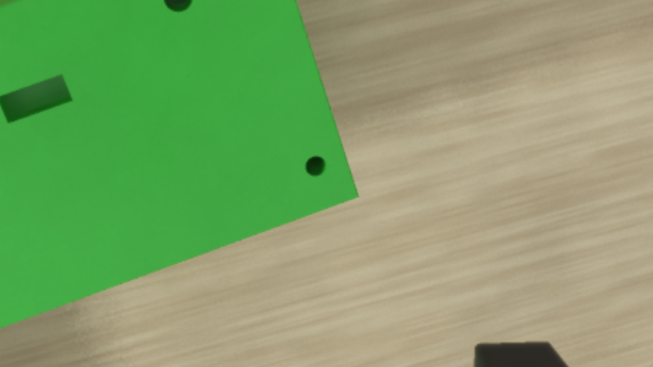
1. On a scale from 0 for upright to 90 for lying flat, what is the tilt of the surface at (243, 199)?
90°
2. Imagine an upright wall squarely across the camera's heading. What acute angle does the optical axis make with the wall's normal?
67°
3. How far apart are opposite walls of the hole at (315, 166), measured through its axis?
0.005 meters
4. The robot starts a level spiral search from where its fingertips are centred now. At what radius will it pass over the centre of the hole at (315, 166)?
0.037 meters
